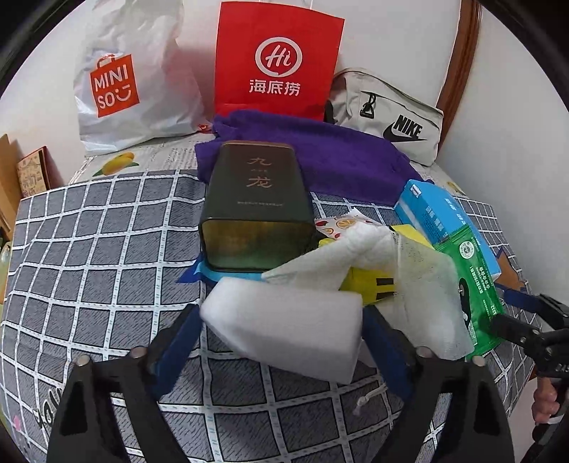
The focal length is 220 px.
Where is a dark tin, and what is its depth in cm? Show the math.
Position in the image: (255, 200)
Edge pixels: (201, 212), (310, 199)
Span in pixels = √((310 − 201)² + (212 − 199)²) = 110 px
Physical span ≈ 7.9 cm
Distance = focal length × physical span ÷ span in pixels = 220 × 7.9 ÷ 110 = 15.8 cm
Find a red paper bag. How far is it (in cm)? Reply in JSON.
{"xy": [277, 60], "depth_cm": 28.8}
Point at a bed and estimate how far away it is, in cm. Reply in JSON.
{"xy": [106, 249], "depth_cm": 16.6}
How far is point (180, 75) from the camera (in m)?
0.246
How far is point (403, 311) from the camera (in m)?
0.102
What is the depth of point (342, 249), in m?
0.121
